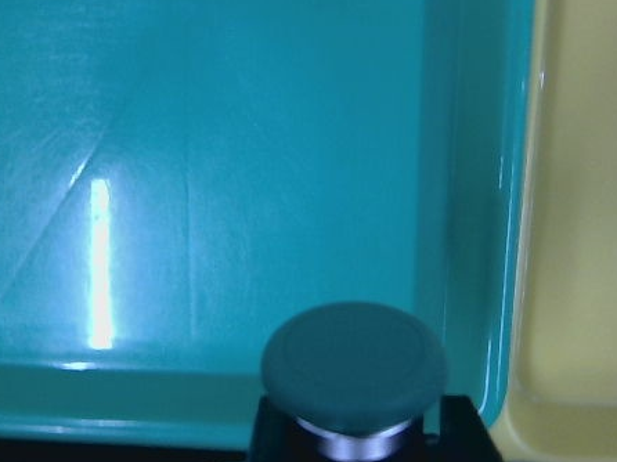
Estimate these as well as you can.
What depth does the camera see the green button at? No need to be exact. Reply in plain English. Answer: Maybe 132 millimetres.
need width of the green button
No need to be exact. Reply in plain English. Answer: I'd say 38 millimetres.
